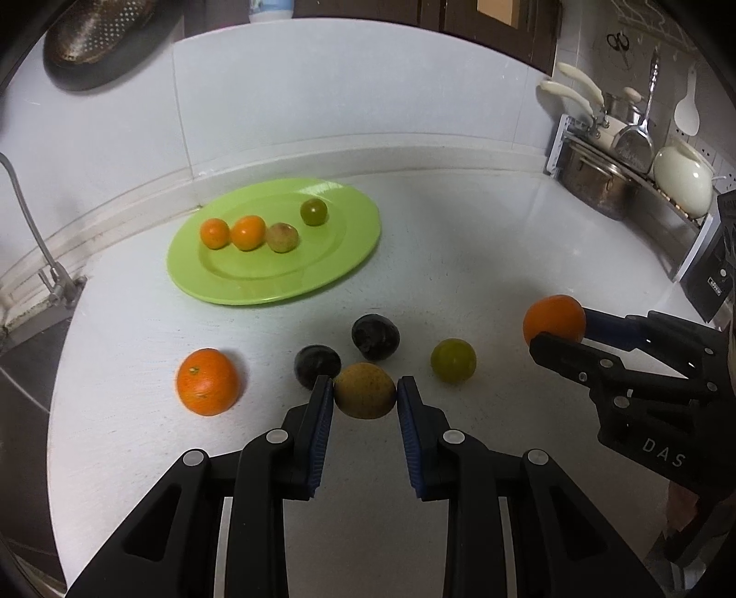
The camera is 15.9 centimeters above the countertop.
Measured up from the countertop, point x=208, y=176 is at 4.2 centimeters.
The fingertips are 3.8 centimeters off the countertop.
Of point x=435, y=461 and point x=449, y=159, point x=435, y=461 is higher.
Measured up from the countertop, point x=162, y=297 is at 0.0 centimeters.
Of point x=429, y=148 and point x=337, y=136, point x=337, y=136 is higher.
